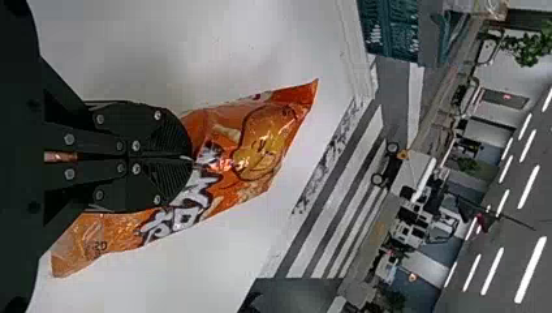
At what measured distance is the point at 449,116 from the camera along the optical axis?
258.26 inches

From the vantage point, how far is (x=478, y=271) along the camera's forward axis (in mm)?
8125

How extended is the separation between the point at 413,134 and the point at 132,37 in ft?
21.198

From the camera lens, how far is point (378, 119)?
3.535 metres

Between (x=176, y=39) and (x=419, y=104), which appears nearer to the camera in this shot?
(x=176, y=39)

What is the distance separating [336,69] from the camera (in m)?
0.518

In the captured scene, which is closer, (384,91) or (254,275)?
(254,275)

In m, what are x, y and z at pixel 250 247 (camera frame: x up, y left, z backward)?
(-0.167, 0.054, -0.514)

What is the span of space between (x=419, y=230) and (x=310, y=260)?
674.0 centimetres

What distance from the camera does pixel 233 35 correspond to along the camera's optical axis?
1.025 feet

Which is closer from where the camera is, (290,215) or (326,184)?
(290,215)

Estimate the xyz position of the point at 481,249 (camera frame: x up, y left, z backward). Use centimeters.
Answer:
(-304.3, -646.6, -903.3)

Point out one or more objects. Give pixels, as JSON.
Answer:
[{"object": "orange bag", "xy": [254, 153]}]

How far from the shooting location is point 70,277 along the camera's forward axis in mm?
263

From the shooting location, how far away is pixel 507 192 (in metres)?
9.077

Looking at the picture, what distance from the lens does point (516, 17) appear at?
705.9 centimetres

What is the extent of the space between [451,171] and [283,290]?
44.974 feet

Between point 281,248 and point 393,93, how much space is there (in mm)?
2448
